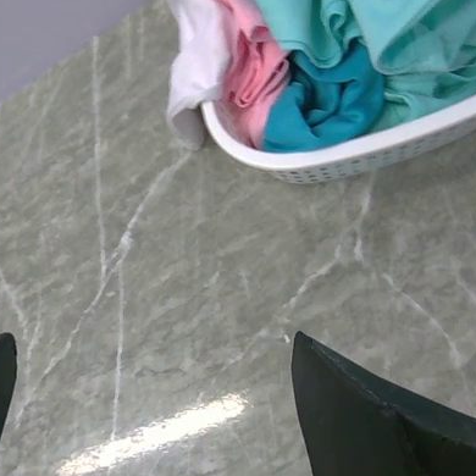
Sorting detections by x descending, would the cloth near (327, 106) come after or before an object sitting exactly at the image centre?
Before.
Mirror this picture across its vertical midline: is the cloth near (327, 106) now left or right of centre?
Left.
